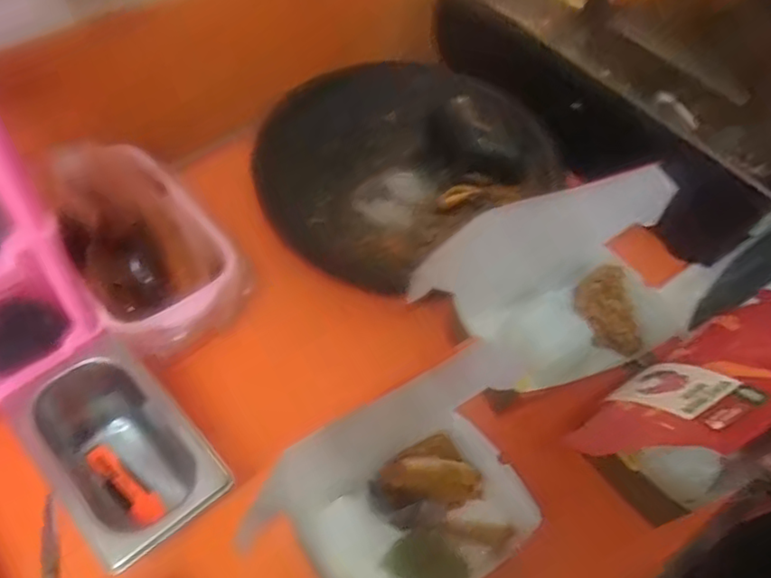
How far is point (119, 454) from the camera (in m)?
0.47
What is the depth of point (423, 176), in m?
0.68
